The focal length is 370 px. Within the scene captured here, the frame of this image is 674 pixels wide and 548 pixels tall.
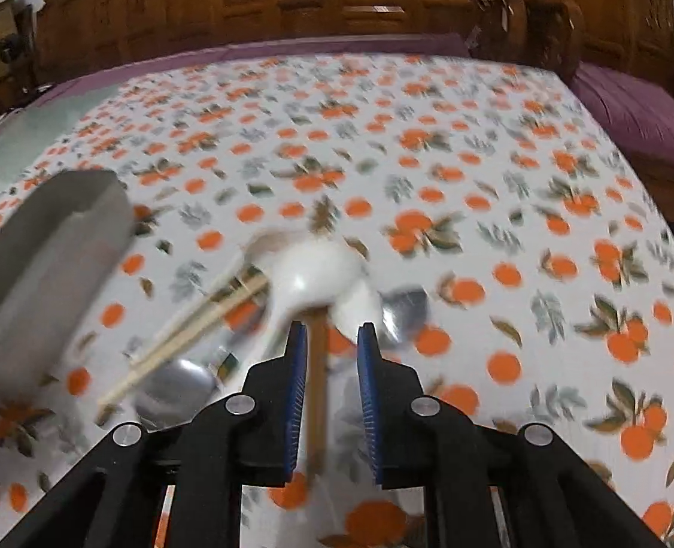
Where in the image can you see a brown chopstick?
[314, 379]

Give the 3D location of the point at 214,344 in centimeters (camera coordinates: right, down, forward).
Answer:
(-7.5, 4.4, 21.6)

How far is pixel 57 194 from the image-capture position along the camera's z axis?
0.29 m

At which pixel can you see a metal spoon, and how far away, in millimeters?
(403,311), 203 millimeters

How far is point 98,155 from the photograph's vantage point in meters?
0.40

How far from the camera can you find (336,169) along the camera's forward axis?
326 millimetres

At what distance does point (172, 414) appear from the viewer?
184 millimetres

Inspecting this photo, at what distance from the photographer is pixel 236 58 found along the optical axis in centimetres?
96.2

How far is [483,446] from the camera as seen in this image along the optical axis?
0.07 metres

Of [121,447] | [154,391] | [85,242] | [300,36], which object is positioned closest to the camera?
[121,447]

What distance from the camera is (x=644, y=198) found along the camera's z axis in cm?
27.8

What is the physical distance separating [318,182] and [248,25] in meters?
1.14

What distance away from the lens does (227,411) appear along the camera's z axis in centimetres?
7.7

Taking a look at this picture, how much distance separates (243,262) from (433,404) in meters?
0.20

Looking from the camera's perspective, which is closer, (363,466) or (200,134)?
(363,466)

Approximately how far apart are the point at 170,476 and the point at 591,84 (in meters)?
1.05

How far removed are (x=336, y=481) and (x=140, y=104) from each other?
24.10 inches

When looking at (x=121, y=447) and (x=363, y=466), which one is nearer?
(x=121, y=447)

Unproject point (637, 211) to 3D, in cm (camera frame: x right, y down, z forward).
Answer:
(29.3, -5.3, 26.6)
